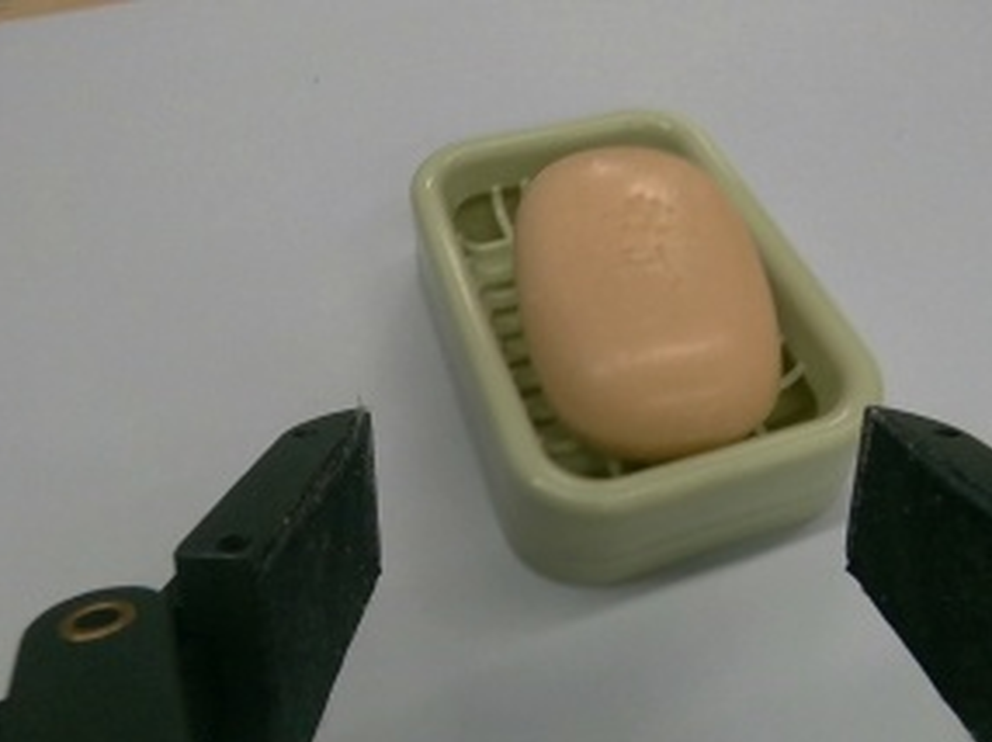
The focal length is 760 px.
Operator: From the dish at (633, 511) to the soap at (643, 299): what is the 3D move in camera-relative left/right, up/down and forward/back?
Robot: Right 0.4 cm; up 4.3 cm; forward 1.1 cm.
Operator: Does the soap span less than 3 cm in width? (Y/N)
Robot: N.
